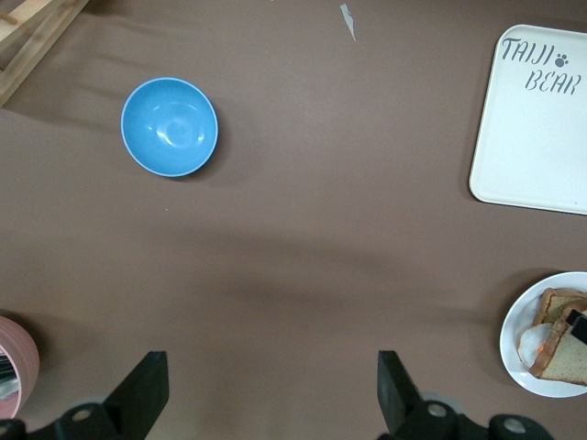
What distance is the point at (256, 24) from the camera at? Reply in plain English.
The point at (256, 24) appears at a camera distance of 51.9 cm.
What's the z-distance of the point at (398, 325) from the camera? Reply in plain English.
The point at (398, 325) lies at roughly 60.5 cm from the camera.
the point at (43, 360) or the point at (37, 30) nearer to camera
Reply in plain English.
Looking at the point at (43, 360) and the point at (37, 30), what sits nearer the lens is the point at (37, 30).
